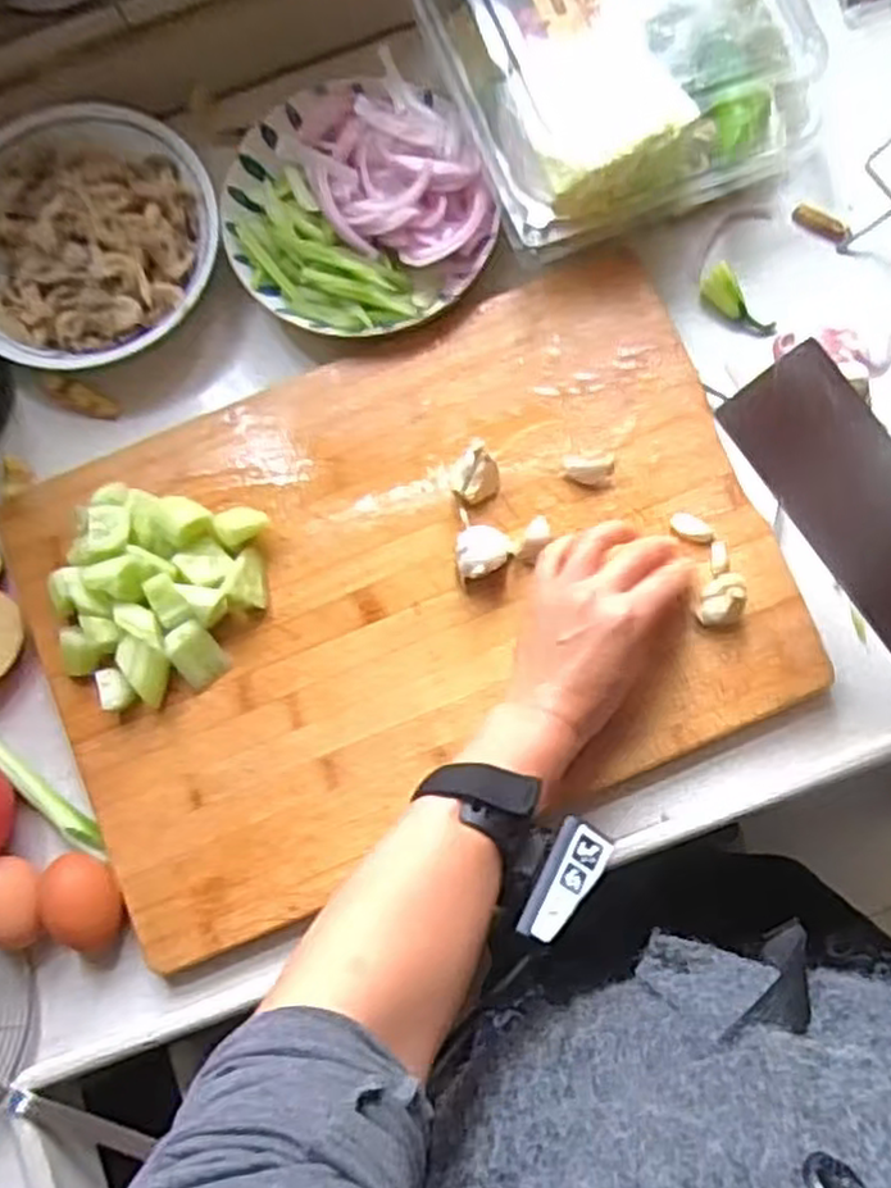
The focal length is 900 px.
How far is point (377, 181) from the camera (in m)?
0.55
